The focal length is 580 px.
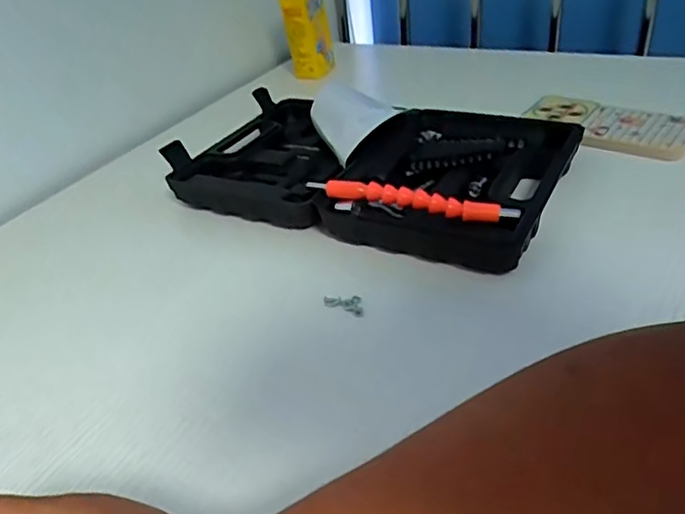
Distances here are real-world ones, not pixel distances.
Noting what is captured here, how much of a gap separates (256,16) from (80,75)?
0.532 metres

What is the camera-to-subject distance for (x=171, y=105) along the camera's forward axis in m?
1.235

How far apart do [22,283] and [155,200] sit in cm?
13.6

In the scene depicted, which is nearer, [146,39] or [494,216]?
[494,216]

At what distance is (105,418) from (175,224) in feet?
0.706

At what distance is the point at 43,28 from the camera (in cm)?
118.1

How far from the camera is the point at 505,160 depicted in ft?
1.690

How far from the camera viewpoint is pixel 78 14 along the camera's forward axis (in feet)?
3.745

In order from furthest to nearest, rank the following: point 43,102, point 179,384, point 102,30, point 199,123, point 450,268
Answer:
point 43,102 → point 102,30 → point 199,123 → point 450,268 → point 179,384

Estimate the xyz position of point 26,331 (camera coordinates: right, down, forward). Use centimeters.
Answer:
(-23.4, 5.5, 42.8)

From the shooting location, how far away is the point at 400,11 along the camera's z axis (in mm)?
1042

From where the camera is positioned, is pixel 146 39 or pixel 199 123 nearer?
pixel 199 123

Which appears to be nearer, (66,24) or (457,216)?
(457,216)

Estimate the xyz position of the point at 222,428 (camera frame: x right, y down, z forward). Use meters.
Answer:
(-0.072, 0.102, 0.344)

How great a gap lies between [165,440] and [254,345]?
88 millimetres

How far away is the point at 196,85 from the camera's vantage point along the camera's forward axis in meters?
1.149

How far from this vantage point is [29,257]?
506 mm

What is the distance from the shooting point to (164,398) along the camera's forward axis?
0.366 m

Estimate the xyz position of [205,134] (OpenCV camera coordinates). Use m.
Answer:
(-0.173, -0.154, 0.728)

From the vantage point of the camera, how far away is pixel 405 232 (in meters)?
0.436

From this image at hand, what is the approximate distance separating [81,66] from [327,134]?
88.7cm

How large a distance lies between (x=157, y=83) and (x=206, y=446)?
3.354ft

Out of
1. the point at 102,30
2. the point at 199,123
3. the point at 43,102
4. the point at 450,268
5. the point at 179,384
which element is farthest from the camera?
the point at 43,102
